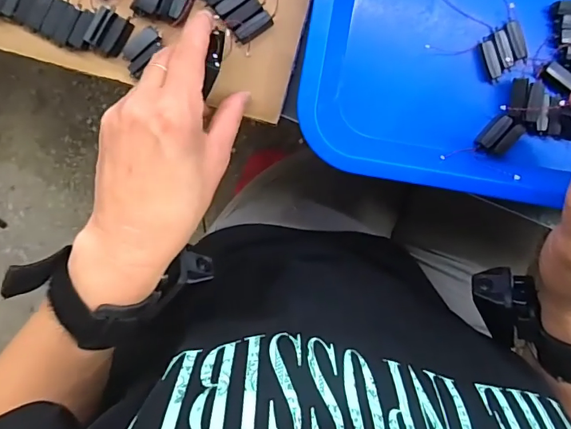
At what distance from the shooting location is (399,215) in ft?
1.723

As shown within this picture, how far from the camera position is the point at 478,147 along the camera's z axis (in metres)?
0.320

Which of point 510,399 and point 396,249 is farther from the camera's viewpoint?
point 396,249

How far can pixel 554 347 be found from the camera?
319mm

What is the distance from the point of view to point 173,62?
0.847 ft

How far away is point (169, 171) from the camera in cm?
24.7

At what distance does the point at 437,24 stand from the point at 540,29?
0.075 metres

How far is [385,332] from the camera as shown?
0.308 m

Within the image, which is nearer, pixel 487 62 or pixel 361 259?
pixel 487 62

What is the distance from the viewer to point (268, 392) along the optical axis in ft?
0.755

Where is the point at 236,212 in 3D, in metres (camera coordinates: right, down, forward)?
(-0.056, -0.005, 0.520)

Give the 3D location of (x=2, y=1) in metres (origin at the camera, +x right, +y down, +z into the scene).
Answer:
(-0.197, -0.149, 0.305)

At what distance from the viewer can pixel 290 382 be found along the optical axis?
0.237 m

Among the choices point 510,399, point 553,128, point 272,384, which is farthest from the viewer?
point 553,128

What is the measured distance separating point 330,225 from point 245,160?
6.25 inches

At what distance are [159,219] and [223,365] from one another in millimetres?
85

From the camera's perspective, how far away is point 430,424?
247 millimetres

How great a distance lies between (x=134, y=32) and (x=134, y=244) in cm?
15.9

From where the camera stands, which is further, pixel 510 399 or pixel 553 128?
pixel 553 128

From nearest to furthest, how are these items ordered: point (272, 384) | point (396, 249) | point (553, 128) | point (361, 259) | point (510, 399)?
point (272, 384) → point (510, 399) → point (553, 128) → point (361, 259) → point (396, 249)

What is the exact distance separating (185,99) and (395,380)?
0.195 metres

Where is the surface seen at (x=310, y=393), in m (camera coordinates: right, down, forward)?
(0.013, 0.088, 0.235)

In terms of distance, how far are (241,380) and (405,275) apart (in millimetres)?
259
